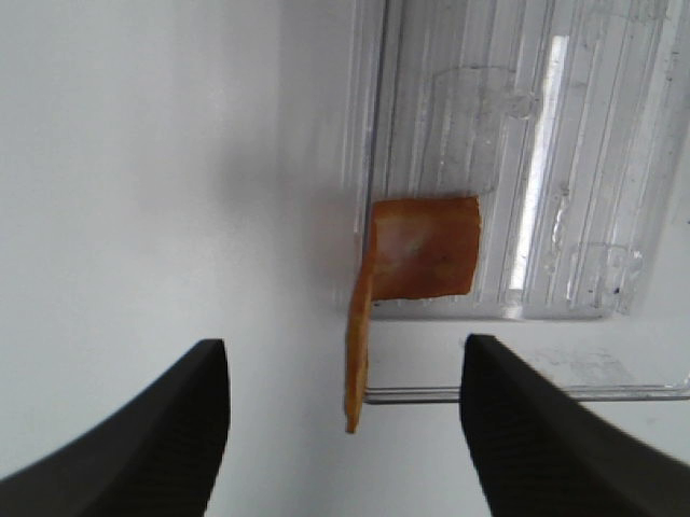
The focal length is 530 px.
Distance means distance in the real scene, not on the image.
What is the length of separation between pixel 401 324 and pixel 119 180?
128 millimetres

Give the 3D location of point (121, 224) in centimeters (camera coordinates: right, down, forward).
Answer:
(-8.5, -0.4, 20.5)

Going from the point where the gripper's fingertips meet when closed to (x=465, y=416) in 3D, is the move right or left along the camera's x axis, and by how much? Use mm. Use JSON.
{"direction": "right", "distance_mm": 27}

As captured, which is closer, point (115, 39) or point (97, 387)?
point (115, 39)

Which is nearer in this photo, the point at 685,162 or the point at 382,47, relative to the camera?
the point at 382,47

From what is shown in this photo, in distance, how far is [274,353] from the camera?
0.228 metres

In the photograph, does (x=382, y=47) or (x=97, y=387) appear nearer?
(x=382, y=47)

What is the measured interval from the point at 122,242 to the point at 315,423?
115 millimetres

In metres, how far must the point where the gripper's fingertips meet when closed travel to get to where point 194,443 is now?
0.037

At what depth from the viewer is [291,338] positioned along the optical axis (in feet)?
0.745

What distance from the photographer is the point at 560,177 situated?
8.61 inches

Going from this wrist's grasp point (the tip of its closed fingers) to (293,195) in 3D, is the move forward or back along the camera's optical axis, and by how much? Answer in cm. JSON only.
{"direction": "forward", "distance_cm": 8.9}

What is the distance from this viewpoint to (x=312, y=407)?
0.238 metres

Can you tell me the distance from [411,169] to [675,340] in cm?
15.3

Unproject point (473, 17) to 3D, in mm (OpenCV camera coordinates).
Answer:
(48, -80, 197)

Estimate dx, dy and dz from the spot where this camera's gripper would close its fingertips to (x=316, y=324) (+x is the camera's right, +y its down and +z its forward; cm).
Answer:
(-1.1, 0.7, 10.6)

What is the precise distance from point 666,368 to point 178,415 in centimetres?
24.7

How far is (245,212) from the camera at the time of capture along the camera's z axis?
0.209m

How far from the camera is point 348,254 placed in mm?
219

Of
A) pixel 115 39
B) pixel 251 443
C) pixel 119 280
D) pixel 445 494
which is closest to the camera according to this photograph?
pixel 115 39

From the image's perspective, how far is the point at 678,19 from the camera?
0.672 ft

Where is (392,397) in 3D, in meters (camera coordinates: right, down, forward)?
(0.023, 0.074, 0.242)

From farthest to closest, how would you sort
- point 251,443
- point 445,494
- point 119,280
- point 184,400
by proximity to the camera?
point 445,494 > point 251,443 > point 119,280 > point 184,400

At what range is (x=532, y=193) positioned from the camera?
219 mm

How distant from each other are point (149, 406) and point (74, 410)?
0.547 feet

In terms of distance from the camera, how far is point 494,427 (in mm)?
100
